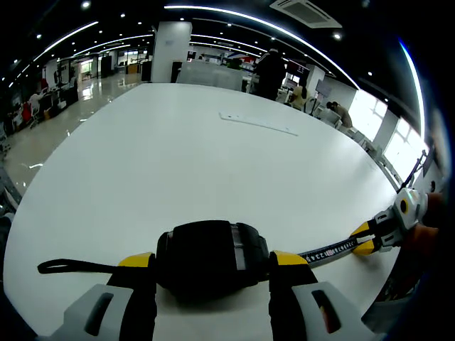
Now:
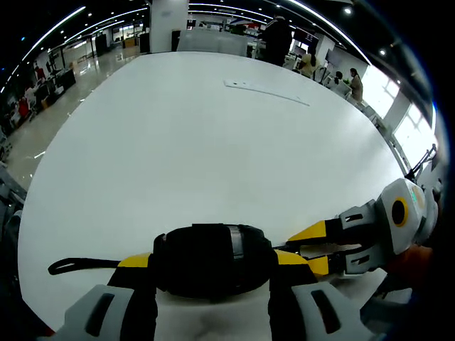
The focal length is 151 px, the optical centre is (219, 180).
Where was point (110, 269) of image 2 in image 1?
[104, 274]
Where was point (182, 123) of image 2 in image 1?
[181, 148]
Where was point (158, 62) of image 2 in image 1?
[158, 92]
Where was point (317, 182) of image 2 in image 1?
[307, 202]
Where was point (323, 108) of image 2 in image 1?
[312, 137]
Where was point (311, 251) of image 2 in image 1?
hidden
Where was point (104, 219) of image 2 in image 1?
[101, 227]
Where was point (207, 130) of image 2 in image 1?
[204, 156]
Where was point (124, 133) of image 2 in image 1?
[127, 152]
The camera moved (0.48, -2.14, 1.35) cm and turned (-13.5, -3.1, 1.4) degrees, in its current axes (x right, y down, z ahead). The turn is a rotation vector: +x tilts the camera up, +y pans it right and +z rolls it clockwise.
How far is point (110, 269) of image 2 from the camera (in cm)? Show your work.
Same point in image 1: (104, 274)
Lens distortion: too large to triangulate
Depth by eye ≈ 11.5 cm
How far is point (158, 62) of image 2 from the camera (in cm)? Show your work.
Same point in image 1: (158, 92)
Lens distortion: too large to triangulate
Depth by eye ≈ 46.3 cm
